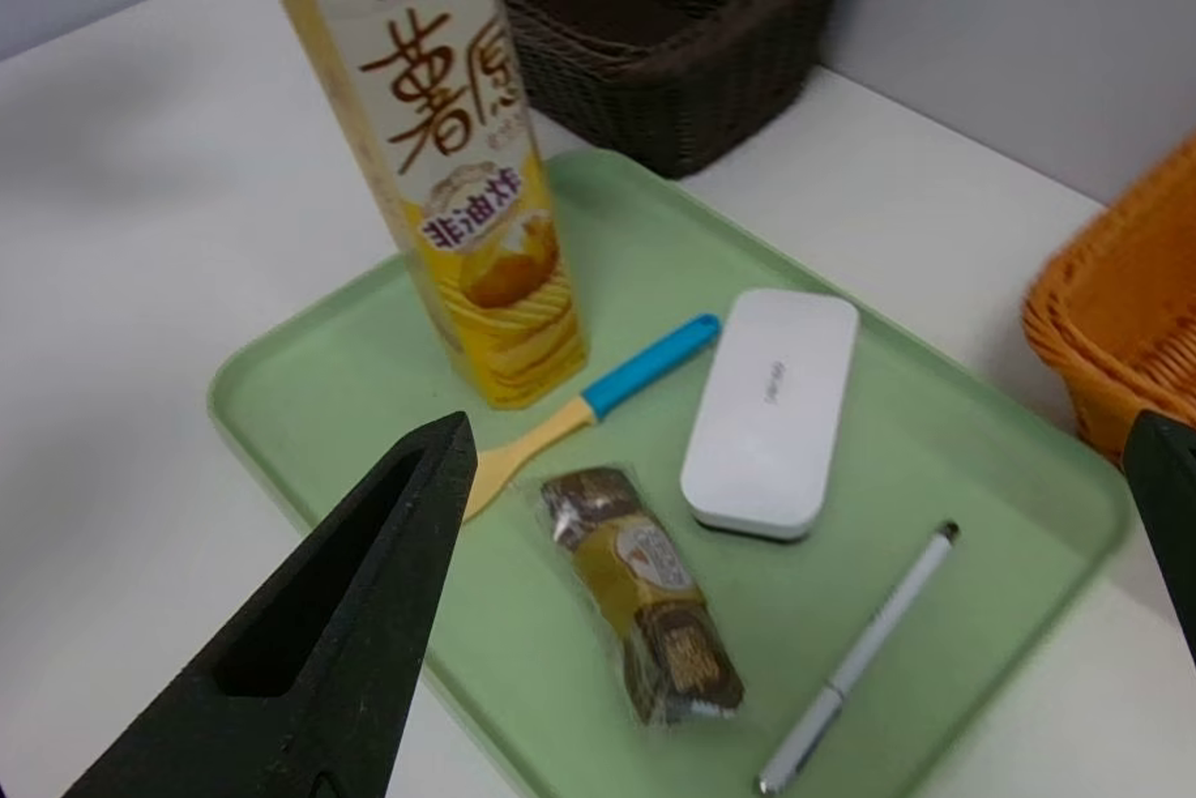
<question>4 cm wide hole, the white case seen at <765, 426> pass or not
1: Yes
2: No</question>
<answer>2: No</answer>
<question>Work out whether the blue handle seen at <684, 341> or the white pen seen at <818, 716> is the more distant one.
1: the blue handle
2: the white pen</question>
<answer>1: the blue handle</answer>
